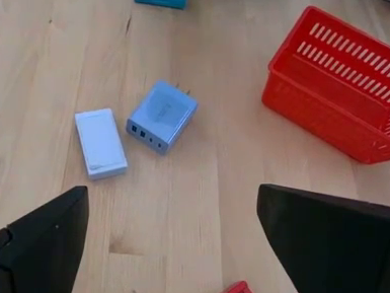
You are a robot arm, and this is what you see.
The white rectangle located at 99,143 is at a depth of 285mm.
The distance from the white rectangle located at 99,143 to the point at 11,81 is 118mm.
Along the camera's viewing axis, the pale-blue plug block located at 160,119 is 297mm out.
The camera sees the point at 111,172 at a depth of 283mm.
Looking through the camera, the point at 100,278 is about 252mm away.
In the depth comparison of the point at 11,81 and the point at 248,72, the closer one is the point at 11,81.
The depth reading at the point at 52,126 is 296mm.
